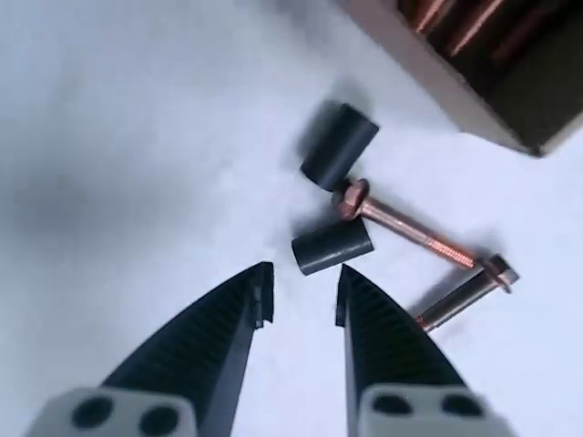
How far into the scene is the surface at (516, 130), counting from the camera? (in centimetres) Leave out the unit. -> 13.7
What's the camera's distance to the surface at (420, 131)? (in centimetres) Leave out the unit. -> 17.6
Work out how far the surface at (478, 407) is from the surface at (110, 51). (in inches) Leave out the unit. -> 6.8
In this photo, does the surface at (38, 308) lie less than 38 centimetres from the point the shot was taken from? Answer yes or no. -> Yes
